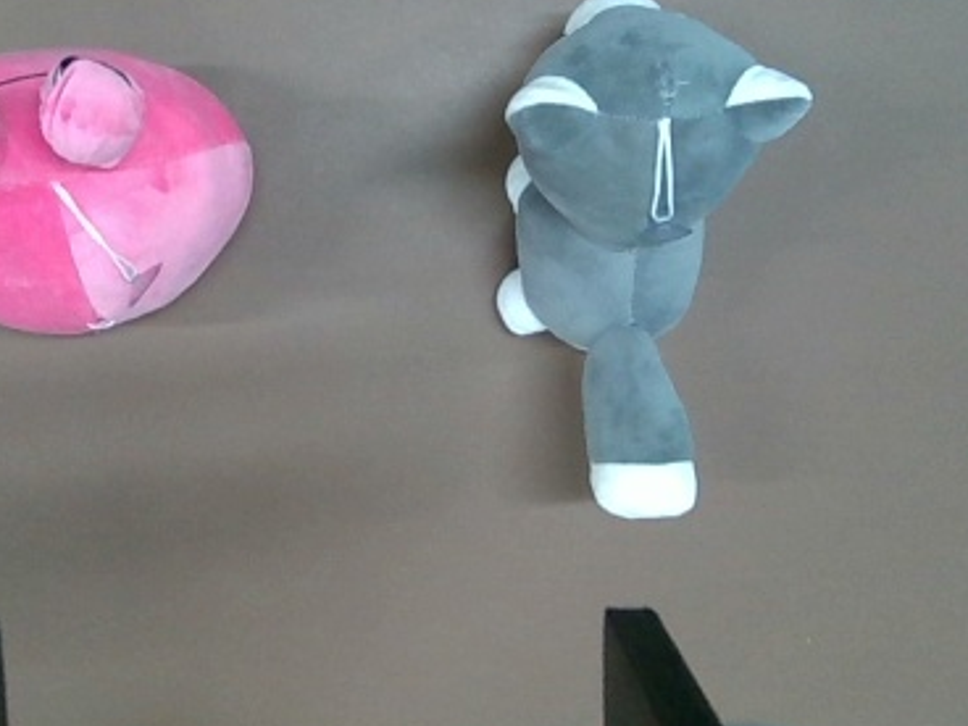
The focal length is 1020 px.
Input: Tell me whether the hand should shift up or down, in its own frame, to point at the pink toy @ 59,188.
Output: Up.
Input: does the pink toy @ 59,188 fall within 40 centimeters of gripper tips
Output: Yes.
